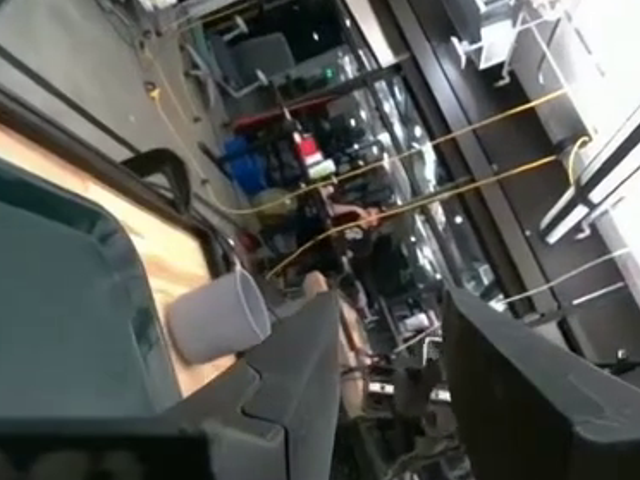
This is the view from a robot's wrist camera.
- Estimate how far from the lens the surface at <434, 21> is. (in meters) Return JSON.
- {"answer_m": 4.63}
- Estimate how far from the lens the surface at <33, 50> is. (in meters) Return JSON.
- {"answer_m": 2.40}
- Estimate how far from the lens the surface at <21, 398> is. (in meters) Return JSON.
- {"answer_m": 0.36}
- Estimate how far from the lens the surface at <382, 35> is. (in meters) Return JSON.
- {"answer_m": 4.68}
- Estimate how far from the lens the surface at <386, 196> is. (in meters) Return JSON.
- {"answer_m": 4.19}
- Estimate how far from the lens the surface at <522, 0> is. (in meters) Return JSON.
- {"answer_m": 4.25}
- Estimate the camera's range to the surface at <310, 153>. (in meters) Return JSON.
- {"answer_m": 4.14}
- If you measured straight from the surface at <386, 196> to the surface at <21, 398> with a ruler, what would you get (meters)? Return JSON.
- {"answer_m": 3.92}
